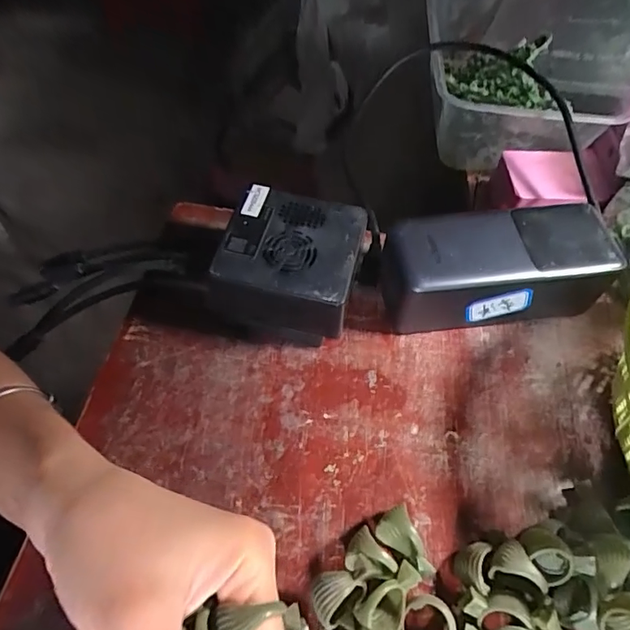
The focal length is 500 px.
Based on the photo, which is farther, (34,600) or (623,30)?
(623,30)

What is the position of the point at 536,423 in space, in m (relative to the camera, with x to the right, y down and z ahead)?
(0.125, 0.061, 0.284)

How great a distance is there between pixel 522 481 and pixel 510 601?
0.064m

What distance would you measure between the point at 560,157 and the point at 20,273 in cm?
120.0

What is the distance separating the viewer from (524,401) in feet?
0.953

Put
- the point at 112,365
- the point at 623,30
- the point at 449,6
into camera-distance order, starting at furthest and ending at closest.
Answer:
the point at 449,6 > the point at 623,30 > the point at 112,365

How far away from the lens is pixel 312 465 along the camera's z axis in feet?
0.867

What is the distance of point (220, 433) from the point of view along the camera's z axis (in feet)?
0.887

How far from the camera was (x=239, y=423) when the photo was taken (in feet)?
0.903

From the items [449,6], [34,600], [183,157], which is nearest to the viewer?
[34,600]

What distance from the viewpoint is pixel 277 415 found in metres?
0.280

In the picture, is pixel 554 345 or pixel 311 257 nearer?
pixel 311 257

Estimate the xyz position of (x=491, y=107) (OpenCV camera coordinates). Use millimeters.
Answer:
(127, -149, 363)

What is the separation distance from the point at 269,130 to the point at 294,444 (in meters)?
1.401

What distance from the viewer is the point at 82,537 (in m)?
0.162

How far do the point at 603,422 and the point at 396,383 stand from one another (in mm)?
118

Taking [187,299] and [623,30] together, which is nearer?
[187,299]

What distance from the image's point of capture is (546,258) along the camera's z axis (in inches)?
11.24

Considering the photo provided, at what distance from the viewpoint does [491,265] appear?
11.00 inches

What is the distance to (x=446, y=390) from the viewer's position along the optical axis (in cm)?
29.2

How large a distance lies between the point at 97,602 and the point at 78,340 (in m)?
0.268

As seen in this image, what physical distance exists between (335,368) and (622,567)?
0.535ft

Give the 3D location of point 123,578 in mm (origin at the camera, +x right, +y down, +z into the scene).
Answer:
(-59, 81, 155)
